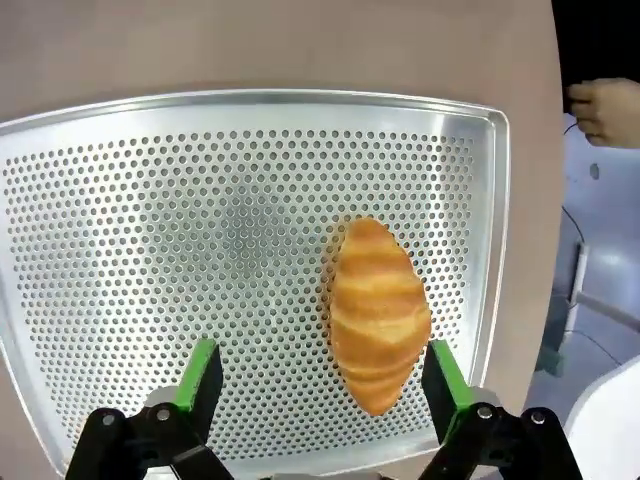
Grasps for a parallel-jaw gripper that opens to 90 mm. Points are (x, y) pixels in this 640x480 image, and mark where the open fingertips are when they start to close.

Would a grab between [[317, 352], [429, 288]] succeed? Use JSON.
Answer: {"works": true}

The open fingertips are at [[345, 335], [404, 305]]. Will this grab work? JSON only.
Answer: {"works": false, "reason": "too_narrow"}

